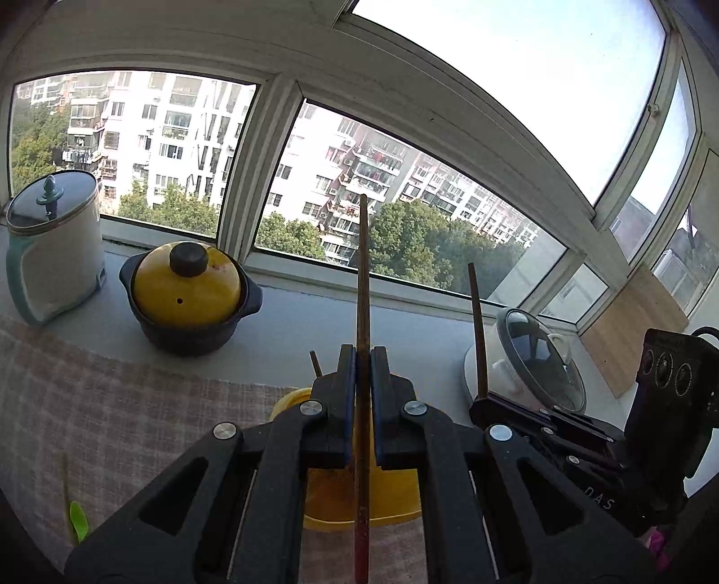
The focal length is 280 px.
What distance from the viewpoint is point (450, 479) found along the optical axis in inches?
1.99

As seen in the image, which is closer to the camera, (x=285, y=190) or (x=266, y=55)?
(x=266, y=55)

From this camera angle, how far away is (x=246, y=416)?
28.6 centimetres

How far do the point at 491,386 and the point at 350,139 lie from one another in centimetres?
45.5

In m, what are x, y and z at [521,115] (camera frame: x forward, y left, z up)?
(0.407, -0.320, 0.335)

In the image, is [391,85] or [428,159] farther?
[428,159]

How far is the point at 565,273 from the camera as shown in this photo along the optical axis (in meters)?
0.712

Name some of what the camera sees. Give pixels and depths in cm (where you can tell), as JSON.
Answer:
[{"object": "yellow-lidded black pot", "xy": [191, 296], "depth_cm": 26.8}, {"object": "green utensil", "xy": [78, 521]}, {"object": "yellow holder", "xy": [396, 499]}, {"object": "wooden board", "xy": [629, 324]}, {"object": "long wooden chopstick", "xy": [363, 279], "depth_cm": 14.4}, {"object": "checked cloth", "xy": [112, 404]}]

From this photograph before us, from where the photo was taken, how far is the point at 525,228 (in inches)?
23.88

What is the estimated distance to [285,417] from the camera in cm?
7.4

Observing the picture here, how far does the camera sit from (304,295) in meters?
0.503

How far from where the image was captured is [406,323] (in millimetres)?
574

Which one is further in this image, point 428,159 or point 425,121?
point 428,159

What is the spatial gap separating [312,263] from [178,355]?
315mm

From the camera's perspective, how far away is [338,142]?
39.4 centimetres

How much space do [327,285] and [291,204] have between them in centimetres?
17.2

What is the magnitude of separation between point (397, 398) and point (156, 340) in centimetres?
32.2

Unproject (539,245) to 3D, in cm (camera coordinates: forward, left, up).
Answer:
(66.4, -50.7, 11.0)
